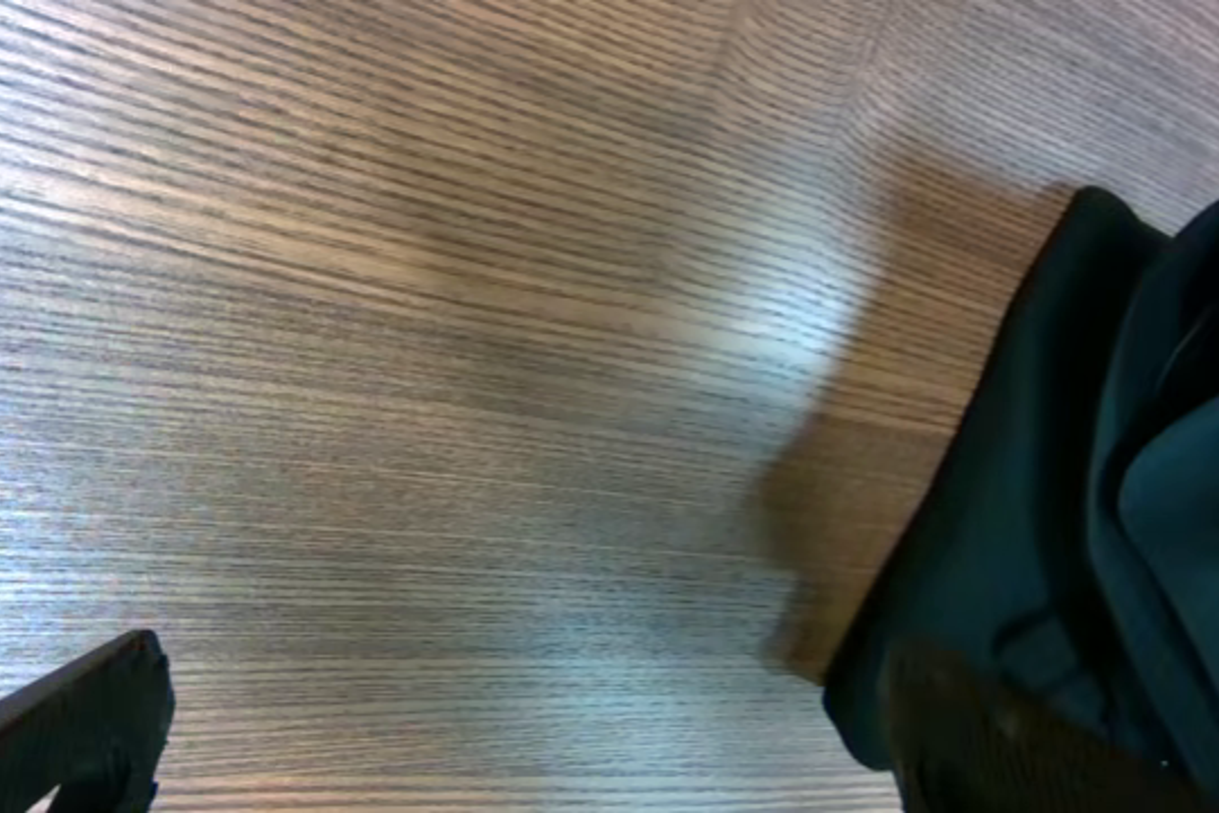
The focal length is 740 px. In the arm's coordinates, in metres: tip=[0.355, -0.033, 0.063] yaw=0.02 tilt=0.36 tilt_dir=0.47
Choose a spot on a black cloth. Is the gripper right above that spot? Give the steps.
Black cloth: at (1066, 572)
Where the gripper would land: (416, 460)
Offset right in the picture ≈ 0.202 m
Offset up in the picture ≈ -0.055 m
Picture right, in the arm's axes = (cos(yaw), sin(yaw)) = (cos(0.02), sin(0.02)) = (1.000, 0.020)
Picture up, in the arm's axes = (-sin(yaw), cos(yaw)) = (-0.020, 1.000)
Move = offset right × picture right + offset up × picture up = 0.202 × (1.000, 0.020) + (-0.055) × (-0.020, 1.000) = (0.203, -0.051) m
Target = tip + move = (0.355, -0.033) + (0.203, -0.051) = (0.558, -0.084) m
Distance to move = √(0.203² + (-0.051)²) = 0.209 m
Lined up (within 0.02 m)? 0.209 ≥ 0.02, so no
